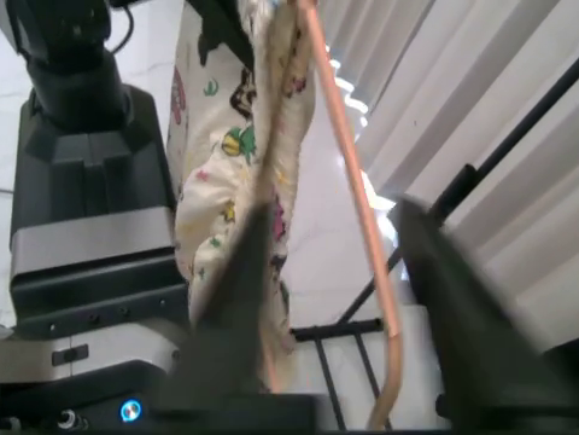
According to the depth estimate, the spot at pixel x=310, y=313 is 1.28m from the camera.
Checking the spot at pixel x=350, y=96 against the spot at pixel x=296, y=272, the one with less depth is the spot at pixel x=296, y=272.
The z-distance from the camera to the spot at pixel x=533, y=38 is 1.02m.
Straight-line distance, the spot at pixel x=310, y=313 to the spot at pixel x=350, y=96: 1.29m.
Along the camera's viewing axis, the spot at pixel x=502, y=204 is 1.17m out.
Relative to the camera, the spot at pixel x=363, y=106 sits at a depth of 2.03m.
